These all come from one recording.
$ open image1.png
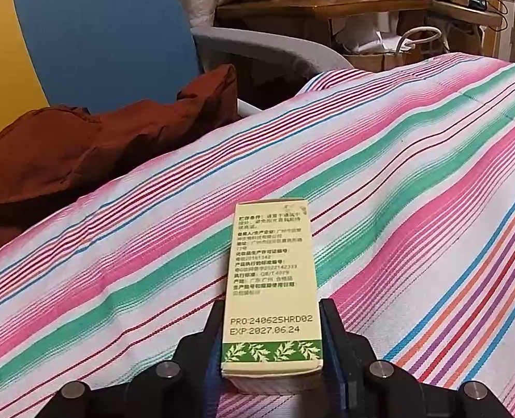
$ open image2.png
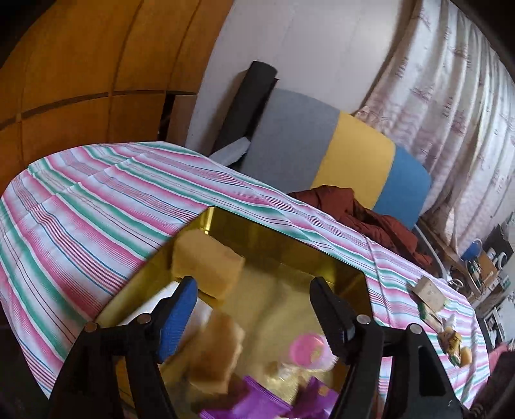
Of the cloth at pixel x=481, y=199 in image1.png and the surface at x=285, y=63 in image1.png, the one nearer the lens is the cloth at pixel x=481, y=199 in image1.png.
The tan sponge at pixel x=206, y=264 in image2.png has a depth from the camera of 8.2in.
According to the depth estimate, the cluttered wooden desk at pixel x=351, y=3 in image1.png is 24.3in from the camera.
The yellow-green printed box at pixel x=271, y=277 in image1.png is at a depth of 4.4in.
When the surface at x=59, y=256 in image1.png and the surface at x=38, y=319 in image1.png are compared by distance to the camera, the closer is the surface at x=38, y=319 in image1.png.
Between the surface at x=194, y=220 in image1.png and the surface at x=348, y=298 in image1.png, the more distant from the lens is the surface at x=194, y=220 in image1.png.
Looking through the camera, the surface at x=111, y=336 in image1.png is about 5.1in away.
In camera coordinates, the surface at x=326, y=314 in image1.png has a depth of 4.1in.
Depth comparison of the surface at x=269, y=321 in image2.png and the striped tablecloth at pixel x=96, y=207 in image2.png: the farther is the striped tablecloth at pixel x=96, y=207 in image2.png.
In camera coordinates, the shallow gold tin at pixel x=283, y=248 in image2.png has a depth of 11.8in.
